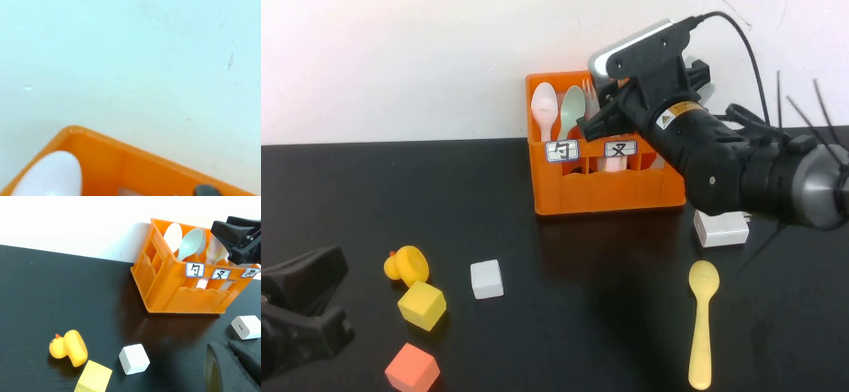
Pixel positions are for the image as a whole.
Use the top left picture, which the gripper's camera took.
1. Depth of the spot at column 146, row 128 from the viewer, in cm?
28.3
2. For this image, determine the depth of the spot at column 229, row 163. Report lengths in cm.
27.6
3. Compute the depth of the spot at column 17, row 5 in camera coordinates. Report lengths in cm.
27.0
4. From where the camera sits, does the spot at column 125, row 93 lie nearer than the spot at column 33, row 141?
Yes.
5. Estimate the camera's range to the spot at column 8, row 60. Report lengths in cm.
29.3
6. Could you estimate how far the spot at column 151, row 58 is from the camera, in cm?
26.0
